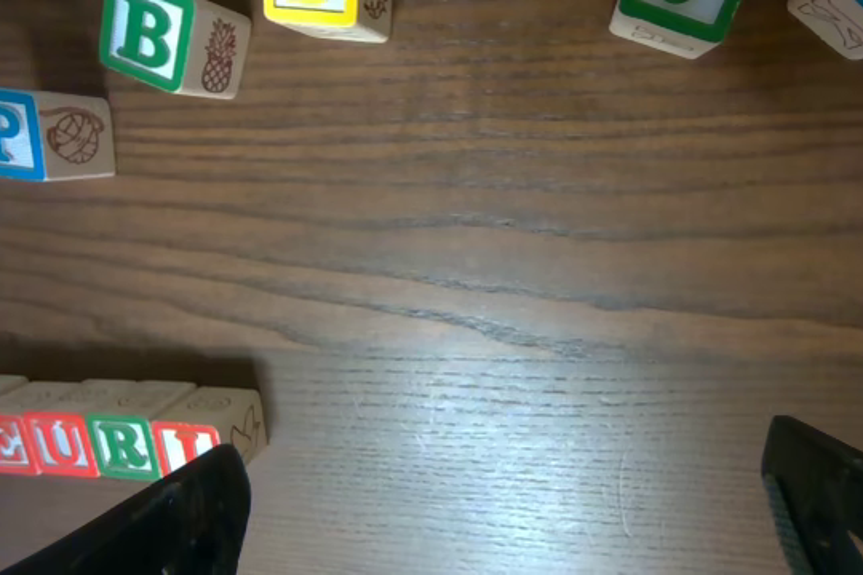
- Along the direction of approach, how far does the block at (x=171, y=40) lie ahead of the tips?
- about 10.7 cm
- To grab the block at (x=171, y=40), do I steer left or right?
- left
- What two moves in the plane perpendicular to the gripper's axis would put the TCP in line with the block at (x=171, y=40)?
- left by 10.1 cm and up by 7.4 cm
